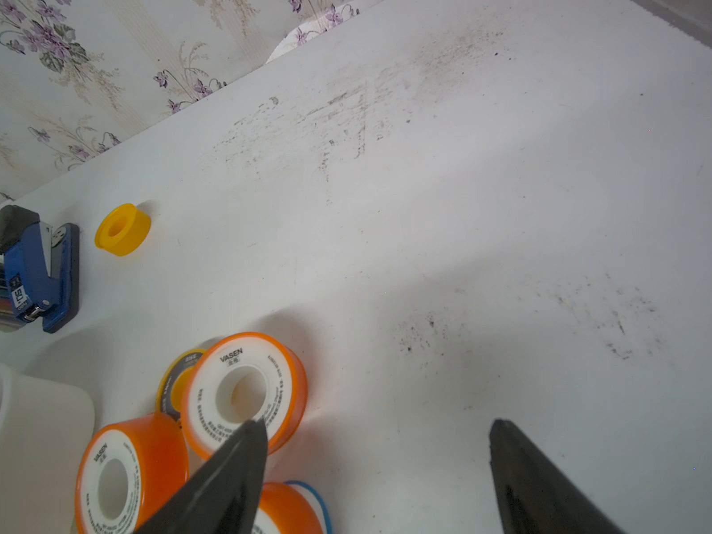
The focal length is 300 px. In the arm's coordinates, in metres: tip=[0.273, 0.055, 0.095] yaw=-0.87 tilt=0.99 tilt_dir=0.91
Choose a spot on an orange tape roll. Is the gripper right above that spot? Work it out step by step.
Orange tape roll: pixel (132, 472)
Going straight down, the gripper lands at: (420, 438)
Offset right in the picture ≈ -0.167 m
Offset up in the picture ≈ -0.019 m
Picture right, in the arm's axes = (cos(yaw), sin(yaw)) = (cos(-0.87), sin(-0.87)) = (0.645, -0.764)
Picture up, in the arm's axes = (-sin(yaw), cos(yaw)) = (0.764, 0.645)
Move = offset right · picture right + offset up · picture up = -0.167 · (0.645, -0.764) + (-0.019) · (0.764, 0.645) = (-0.122, 0.115) m
Target = tip + move = (0.273, 0.055) + (-0.122, 0.115) = (0.151, 0.170) m
Length of the move = √((-0.122)² + 0.115²) = 0.168 m
Lined up (within 0.02 m)? 0.168 ≥ 0.02, so no
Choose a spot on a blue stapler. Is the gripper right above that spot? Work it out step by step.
Blue stapler: pixel (40, 251)
Going straight down, the gripper lands at: (420, 438)
Offset right in the picture ≈ -0.407 m
Offset up in the picture ≈ 0.164 m
Picture right, in the arm's axes = (cos(yaw), sin(yaw)) = (cos(-0.87), sin(-0.87)) = (0.645, -0.764)
Picture up, in the arm's axes = (-sin(yaw), cos(yaw)) = (0.764, 0.645)
Move = offset right · picture right + offset up · picture up = -0.407 · (0.645, -0.764) + 0.164 · (0.764, 0.645) = (-0.137, 0.417) m
Target = tip + move = (0.273, 0.055) + (-0.137, 0.417) = (0.136, 0.472) m
Length of the move = √((-0.137)² + 0.417²) = 0.439 m
Lined up (within 0.02 m)? 0.439 ≥ 0.02, so no
